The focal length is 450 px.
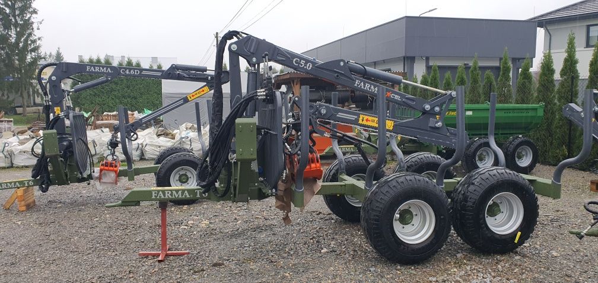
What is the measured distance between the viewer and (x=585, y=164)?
34.6ft

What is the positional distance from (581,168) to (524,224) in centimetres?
742

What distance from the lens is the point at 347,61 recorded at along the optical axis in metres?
5.46

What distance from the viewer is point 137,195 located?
464 cm

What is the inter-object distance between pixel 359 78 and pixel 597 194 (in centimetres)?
554

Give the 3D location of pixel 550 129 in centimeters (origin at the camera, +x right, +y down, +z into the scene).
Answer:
(658, -31, 1171)

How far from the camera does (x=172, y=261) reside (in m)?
4.79

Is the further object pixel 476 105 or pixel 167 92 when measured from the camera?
pixel 167 92

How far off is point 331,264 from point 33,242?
12.5 ft

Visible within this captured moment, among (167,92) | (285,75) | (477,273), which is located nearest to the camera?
(477,273)

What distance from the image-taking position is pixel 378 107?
441cm

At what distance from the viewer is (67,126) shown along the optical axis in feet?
27.8

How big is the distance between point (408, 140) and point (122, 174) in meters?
6.57

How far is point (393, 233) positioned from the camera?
170 inches

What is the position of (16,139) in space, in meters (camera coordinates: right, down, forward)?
(-8.72, -0.05, 13.84)

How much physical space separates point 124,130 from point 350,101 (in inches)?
370

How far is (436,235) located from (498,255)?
814mm

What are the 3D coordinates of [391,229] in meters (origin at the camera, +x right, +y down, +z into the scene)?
(0.88, 0.85, 4.29)

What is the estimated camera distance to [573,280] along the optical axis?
4133 mm

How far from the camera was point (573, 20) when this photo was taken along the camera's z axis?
22.2 m

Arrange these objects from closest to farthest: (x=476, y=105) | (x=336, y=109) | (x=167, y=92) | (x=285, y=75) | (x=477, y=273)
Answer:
(x=477, y=273) → (x=336, y=109) → (x=476, y=105) → (x=285, y=75) → (x=167, y=92)

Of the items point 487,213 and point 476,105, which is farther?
point 476,105

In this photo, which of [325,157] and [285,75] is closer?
[325,157]
